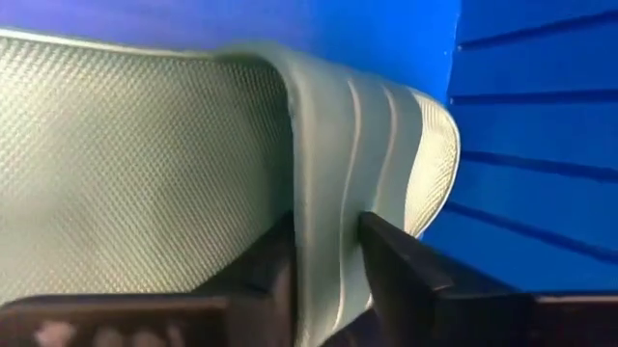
camera depth of the ribbed footbed located at x=135, y=165 (meters) ... 0.092
camera depth of pixel x=418, y=148 (meters) ... 0.128
camera depth of pixel x=111, y=136 (meters) ... 0.089
camera depth of pixel x=164, y=62 (meters) ... 0.093
camera depth of pixel x=344, y=225 (meters) ... 0.098
camera depth of pixel x=461, y=236 (meters) ... 0.153
